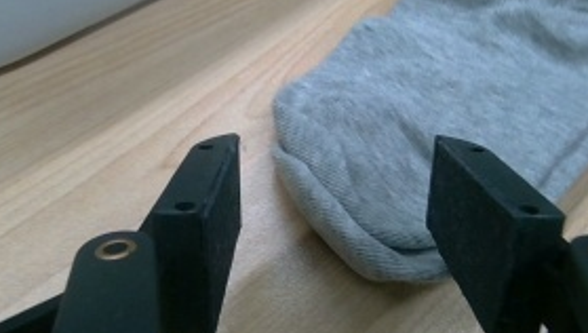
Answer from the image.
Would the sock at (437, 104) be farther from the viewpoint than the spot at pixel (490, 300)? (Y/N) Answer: Y
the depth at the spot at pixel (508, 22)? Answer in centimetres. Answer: 15.8 cm
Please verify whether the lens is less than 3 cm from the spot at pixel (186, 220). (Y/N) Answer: N
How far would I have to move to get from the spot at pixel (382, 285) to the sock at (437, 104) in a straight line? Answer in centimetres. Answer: 5.4 cm
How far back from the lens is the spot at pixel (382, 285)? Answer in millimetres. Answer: 114 mm
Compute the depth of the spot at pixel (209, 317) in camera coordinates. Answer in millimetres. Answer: 74 mm
